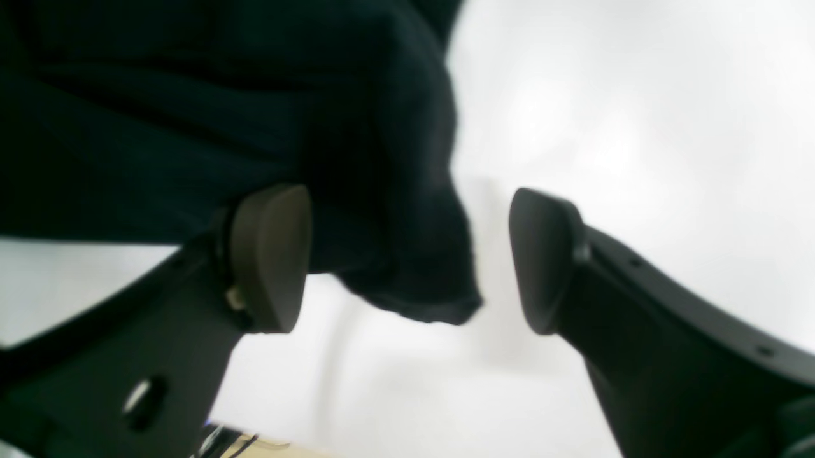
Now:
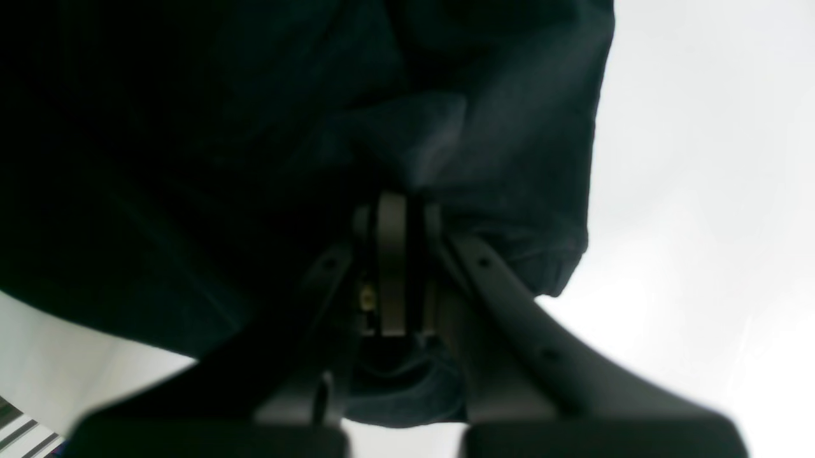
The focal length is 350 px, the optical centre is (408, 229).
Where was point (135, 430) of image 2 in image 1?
on the gripper
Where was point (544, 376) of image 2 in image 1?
on the gripper
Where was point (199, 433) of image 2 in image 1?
on the gripper
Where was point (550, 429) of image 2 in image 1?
on the gripper
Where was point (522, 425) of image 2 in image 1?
on the gripper
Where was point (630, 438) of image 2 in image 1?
on the gripper
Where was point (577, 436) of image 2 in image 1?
on the gripper
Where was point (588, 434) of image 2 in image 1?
on the gripper
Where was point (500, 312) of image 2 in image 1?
on the gripper
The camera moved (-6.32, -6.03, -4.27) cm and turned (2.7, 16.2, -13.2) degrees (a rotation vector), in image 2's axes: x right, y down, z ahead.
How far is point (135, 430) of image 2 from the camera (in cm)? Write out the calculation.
Match in image 1: it moves with the camera, so can't triangulate
Depth by eye ≈ 4.0 cm
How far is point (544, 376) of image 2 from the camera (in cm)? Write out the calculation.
Match in image 1: it moves with the camera, so can't triangulate
Depth by eye ≈ 5.2 cm
